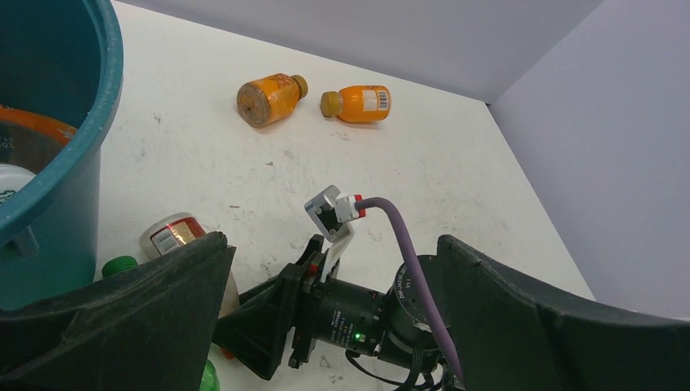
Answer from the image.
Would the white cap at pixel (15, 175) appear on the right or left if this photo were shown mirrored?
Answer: right
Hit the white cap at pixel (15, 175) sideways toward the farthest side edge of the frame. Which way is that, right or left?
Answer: right
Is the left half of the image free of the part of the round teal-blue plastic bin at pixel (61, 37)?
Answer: no
